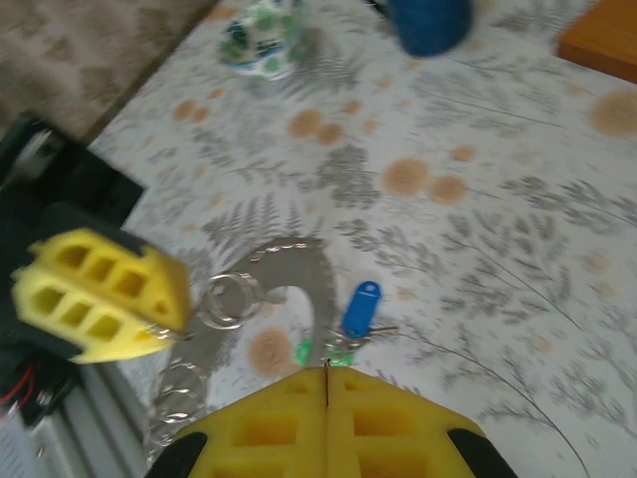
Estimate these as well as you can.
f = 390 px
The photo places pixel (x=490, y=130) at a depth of 338 millimetres.
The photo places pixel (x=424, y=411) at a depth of 68 millimetres.
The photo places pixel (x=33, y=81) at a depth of 595 millimetres.
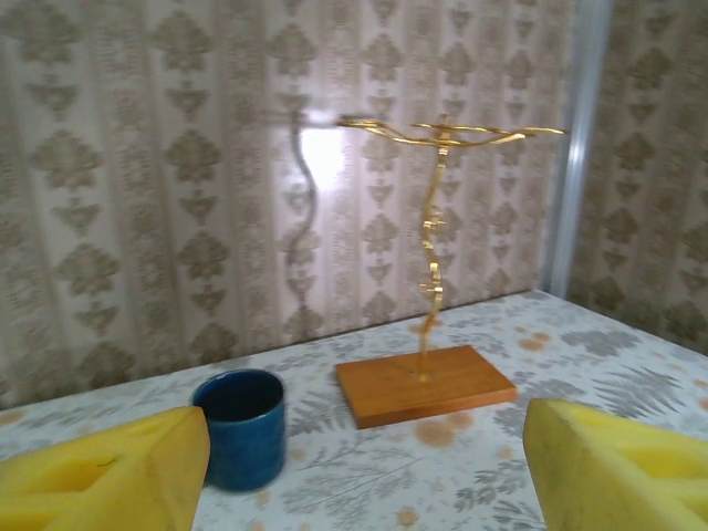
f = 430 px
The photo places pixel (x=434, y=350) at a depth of 633 millimetres.
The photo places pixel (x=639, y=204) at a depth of 766 millimetres.
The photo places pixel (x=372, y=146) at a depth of 676 millimetres.
